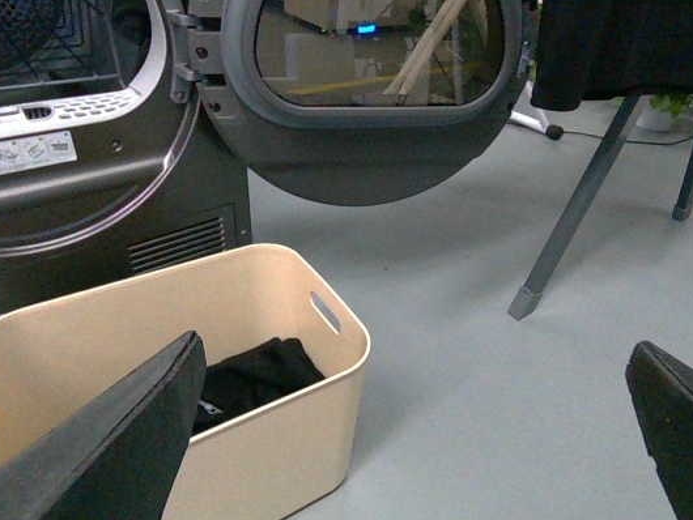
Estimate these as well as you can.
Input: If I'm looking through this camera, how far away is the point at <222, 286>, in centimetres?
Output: About 68.0 centimeters from the camera.
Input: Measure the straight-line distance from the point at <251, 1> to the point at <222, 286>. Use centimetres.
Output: Straight line: 35.2 centimeters.
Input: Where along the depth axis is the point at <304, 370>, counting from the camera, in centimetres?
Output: 69.4 centimeters.
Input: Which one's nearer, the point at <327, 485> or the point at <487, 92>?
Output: The point at <327, 485> is nearer.
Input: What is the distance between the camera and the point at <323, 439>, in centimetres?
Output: It's roughly 54.2 centimeters from the lens.
